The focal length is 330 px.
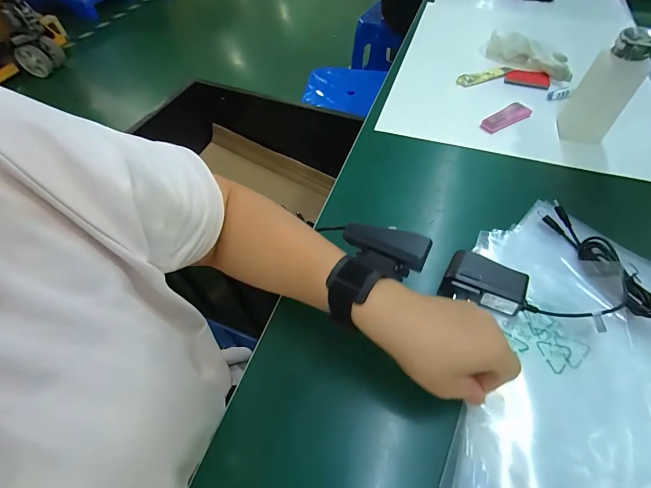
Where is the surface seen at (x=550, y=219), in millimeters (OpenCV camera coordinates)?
(262, -29, 376)

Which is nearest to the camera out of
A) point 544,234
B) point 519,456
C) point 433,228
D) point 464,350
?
point 464,350

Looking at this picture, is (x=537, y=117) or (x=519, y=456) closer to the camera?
(x=519, y=456)

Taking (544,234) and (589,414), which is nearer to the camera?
(589,414)

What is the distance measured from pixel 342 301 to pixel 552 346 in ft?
0.682

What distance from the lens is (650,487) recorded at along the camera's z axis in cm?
23.0

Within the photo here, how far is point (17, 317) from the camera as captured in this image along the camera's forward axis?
134 mm

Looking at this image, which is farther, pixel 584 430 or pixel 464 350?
pixel 584 430

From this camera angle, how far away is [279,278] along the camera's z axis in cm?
29.9

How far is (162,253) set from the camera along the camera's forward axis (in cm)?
21.4

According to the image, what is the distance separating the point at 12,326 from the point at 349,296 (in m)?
0.176

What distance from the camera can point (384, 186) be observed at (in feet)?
1.699

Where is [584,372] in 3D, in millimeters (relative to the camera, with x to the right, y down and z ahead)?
(226, 112, 281)

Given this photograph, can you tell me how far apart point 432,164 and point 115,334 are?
0.446 meters

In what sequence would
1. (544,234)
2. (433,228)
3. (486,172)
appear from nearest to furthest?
(544,234) < (486,172) < (433,228)

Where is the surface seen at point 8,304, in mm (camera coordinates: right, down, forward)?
(-123, 24, 132)

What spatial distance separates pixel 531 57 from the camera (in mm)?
570

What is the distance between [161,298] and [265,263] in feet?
0.310

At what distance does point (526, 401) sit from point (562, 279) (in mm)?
140

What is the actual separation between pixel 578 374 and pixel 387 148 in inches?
13.93

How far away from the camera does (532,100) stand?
533 millimetres

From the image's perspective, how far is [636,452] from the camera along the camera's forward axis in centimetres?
24.3

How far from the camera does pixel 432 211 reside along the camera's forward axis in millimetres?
515
